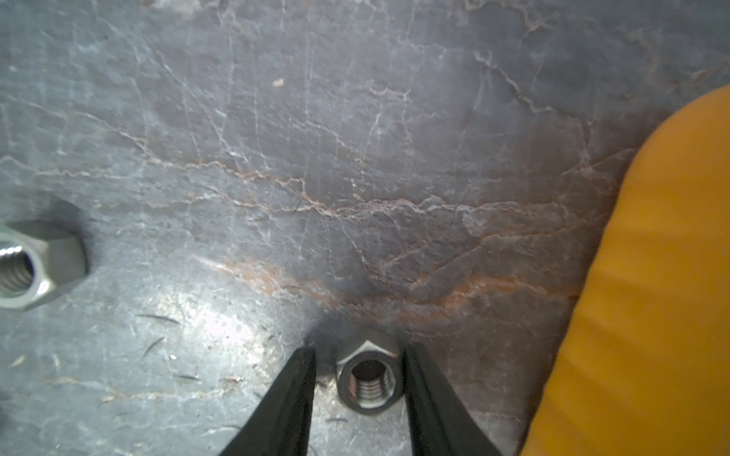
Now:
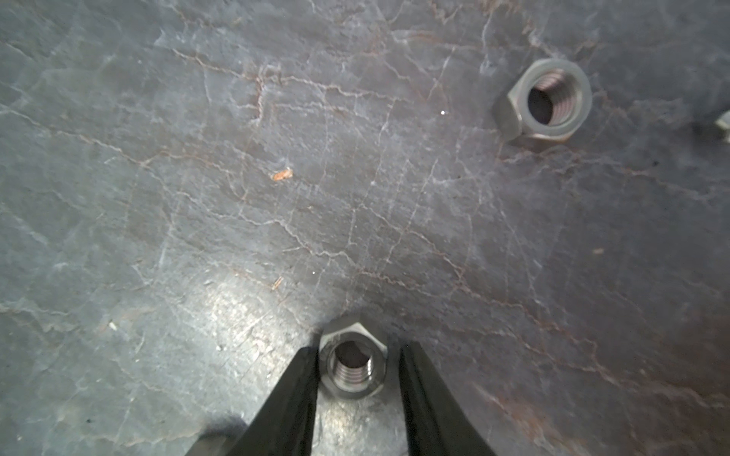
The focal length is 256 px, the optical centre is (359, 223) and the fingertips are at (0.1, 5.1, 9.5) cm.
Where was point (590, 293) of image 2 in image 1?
[282, 129]
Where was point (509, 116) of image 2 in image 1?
out of view
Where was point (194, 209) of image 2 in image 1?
out of view
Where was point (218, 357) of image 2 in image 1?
out of view
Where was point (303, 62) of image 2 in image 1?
out of view
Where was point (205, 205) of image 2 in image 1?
out of view
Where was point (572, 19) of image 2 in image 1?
out of view
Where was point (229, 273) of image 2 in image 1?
out of view
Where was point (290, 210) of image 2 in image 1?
out of view
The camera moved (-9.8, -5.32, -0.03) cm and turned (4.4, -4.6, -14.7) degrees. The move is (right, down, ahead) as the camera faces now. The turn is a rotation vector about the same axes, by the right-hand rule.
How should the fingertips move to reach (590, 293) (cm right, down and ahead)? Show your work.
Same point in image 1: (282, 129)
Lens distortion: small
Without the rotation = (282, 129) rotated by (-4.4, 4.6, 14.7) degrees = (328, 139)
Parallax in x = 328 - 590 = -262 px
Pixels from centre = 328 - 359 = -31 px
Depth = (focal length × move right - pixels from centre × move ahead) / parallax = (256 × (-9.8) - (-31) × (-0.03)) / (-262) = (-2508.8 - 0.93) / (-262) = -2509.73 / (-262) = 9.6 cm
Right of the camera ≈ 8.7 cm
Down from the camera ≈ 2.4 cm
From the fingertips = (right, down, depth) - fingertips = (8.7, 2.4, 9.6) - (0.1, 5.1, 9.5) = (8.6, -2.7, 0.1) cm
Would the fingertips close on that exact spot? no
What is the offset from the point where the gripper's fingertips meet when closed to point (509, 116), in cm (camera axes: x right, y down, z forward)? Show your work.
Same point in image 1: out of view, so can't triangulate
Depth ≈ 8.8 cm
Right of the camera ≈ 5.1 cm
Down from the camera ≈ -3.4 cm
From the fingertips = (right, down, depth) - fingertips = (5.1, -3.4, 8.8) - (0.1, 5.1, 9.5) = (5.0, -8.5, -0.7) cm
Would the fingertips close on that exact spot? no
